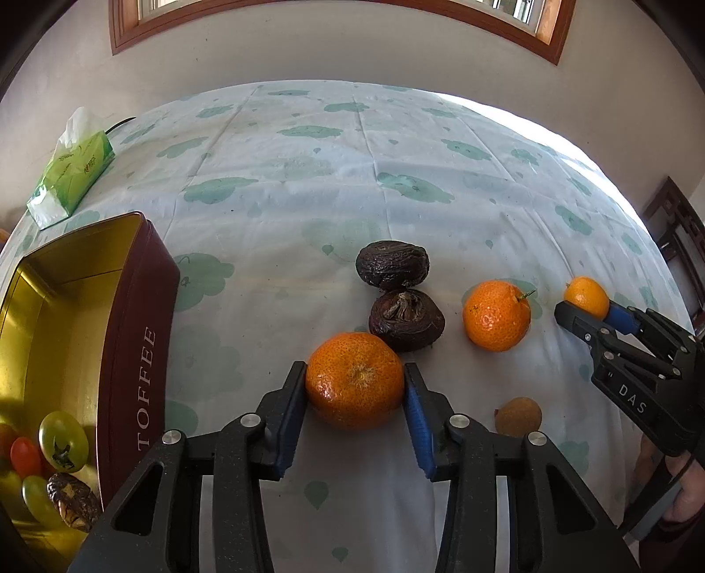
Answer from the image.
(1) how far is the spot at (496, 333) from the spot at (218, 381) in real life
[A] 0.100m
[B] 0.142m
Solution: [B] 0.142m
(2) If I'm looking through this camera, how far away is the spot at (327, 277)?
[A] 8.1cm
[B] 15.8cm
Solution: [B] 15.8cm
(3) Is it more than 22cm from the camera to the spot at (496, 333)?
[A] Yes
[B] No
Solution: [B] No
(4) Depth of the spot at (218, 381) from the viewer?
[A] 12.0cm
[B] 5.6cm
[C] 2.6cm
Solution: [A] 12.0cm
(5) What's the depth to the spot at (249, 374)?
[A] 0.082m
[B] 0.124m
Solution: [B] 0.124m
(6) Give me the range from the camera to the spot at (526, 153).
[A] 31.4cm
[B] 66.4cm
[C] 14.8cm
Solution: [A] 31.4cm
